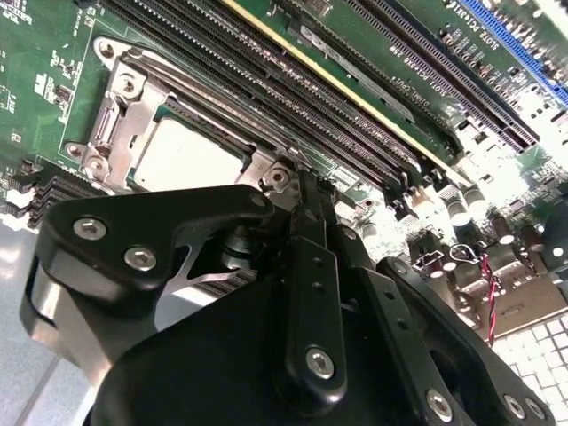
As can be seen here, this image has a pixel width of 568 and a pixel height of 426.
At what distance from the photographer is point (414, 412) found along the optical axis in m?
0.061

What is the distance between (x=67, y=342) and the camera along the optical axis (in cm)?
7.2

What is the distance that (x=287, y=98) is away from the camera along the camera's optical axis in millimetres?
132

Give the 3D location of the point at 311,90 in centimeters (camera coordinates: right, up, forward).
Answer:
(1.1, 4.5, 13.0)

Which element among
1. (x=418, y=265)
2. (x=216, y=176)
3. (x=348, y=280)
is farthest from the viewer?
(x=418, y=265)

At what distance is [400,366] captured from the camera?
6.9 centimetres

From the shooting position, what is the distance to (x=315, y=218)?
0.395 feet

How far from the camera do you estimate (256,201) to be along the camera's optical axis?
11.1 cm

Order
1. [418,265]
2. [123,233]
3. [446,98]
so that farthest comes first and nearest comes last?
[418,265], [446,98], [123,233]

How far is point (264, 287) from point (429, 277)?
0.141 m

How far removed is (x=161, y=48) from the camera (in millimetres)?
128

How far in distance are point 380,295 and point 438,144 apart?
0.062 meters

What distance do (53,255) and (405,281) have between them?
0.096 meters

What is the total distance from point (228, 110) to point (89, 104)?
6.0cm

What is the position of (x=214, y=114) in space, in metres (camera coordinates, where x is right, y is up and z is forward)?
(-0.028, 0.039, 0.141)

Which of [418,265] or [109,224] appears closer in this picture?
[109,224]

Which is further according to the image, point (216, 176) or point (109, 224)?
point (216, 176)

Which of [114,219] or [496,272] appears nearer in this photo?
[114,219]

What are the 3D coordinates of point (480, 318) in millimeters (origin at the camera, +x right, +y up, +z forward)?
(102, -55, 180)

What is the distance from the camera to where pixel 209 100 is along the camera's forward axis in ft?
0.451

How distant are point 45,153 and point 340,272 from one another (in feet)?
0.493

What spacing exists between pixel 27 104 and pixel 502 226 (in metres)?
0.218

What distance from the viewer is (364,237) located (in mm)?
171
